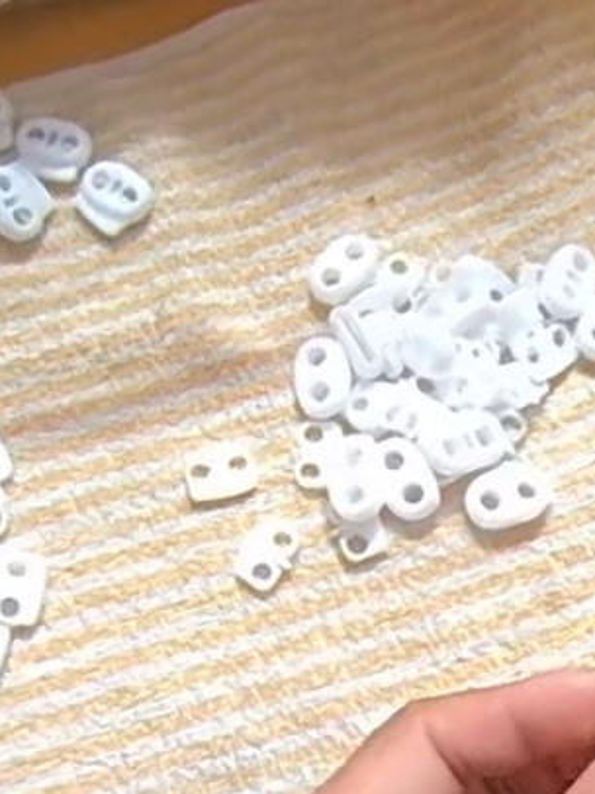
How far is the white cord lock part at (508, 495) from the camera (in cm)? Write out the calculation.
Endpoints: (464, 495), (552, 495)
True span ≈ 2.3 cm
Span in the image = 552 - 464 = 88 px
Focal length ≈ 1100 px
Depth = focal length × true span / span in the image = 1100 × 2.3 / 88 = 28.8 cm
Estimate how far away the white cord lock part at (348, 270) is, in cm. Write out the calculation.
Endpoints: (314, 299), (374, 239)
True span ≈ 2.4 cm
Span in the image = √((374 - 314)² + (299 - 239)²) = 85 px
Depth = focal length × true span / span in the image = 1100 × 2.4 / 85 = 31.1 cm
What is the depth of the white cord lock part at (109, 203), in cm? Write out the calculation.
Endpoints: (85, 170), (141, 222)
True span ≈ 2.2 cm
Span in the image = √((141 - 85)² + (222 - 170)²) = 76 px
Depth = focal length × true span / span in the image = 1100 × 2.2 / 76 = 31.8 cm
